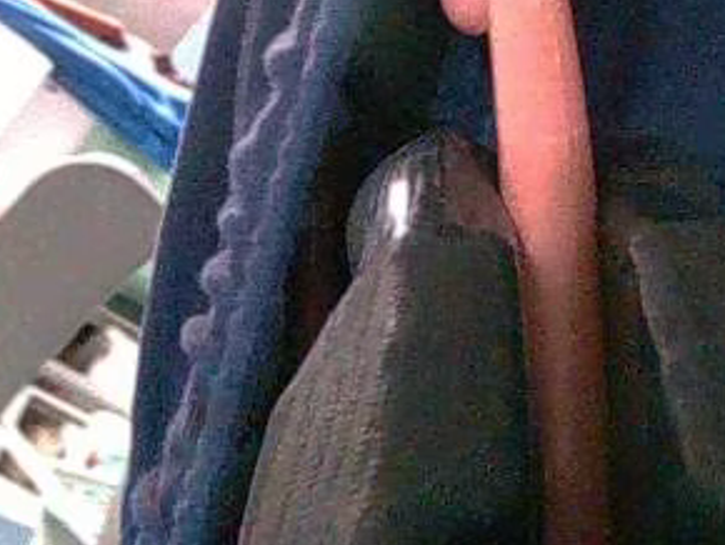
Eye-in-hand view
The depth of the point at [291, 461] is 0.064 metres.
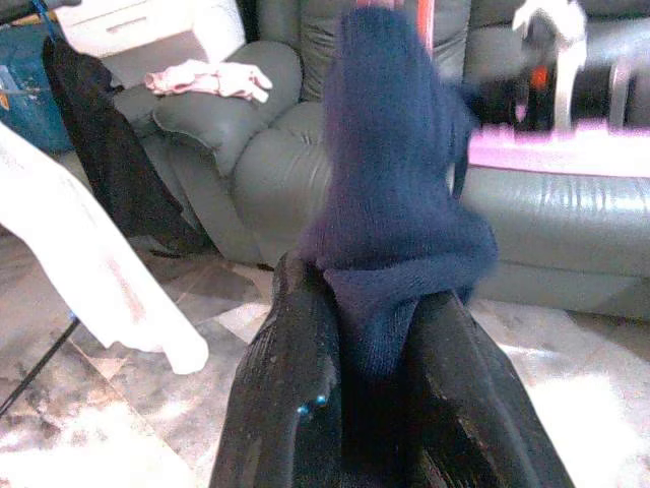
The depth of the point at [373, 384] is 0.066 metres.
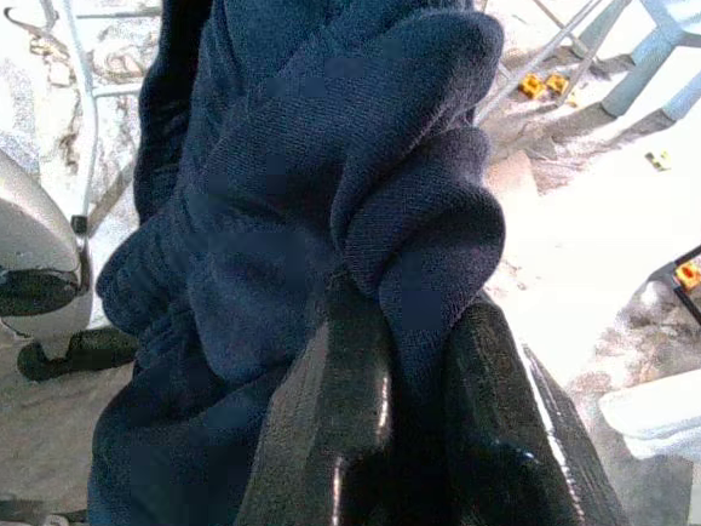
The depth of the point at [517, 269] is 1.048 metres.
